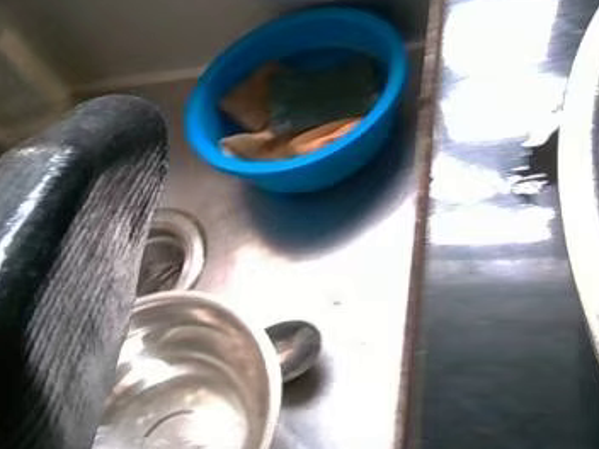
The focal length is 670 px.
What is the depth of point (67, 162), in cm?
6.9
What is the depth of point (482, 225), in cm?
12.6
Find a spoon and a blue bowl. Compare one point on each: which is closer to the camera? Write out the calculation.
Spoon: at (296, 341), depth ≈ 38.0 cm
Blue bowl: at (324, 28), depth ≈ 50.9 cm
Compare the depths: 38.0 < 50.9
Answer: spoon
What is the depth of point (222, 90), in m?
0.510
